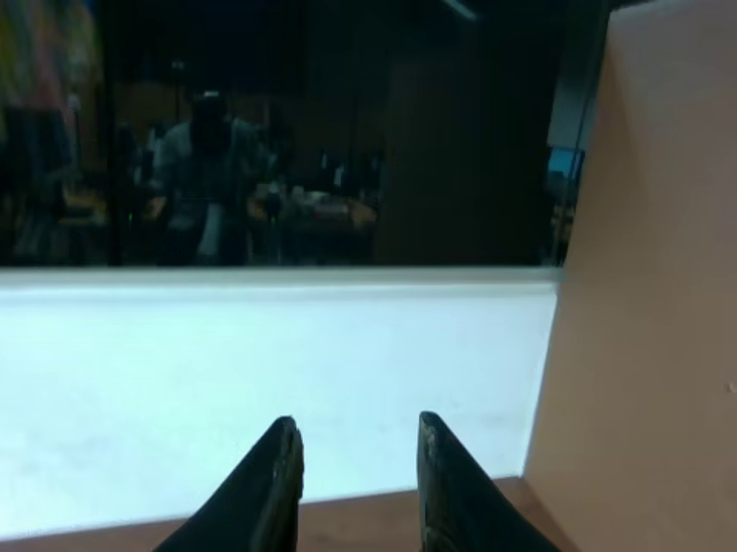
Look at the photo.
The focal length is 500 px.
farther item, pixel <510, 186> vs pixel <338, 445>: Pixel <510, 186>
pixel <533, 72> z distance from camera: 99 cm
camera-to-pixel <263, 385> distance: 70 cm
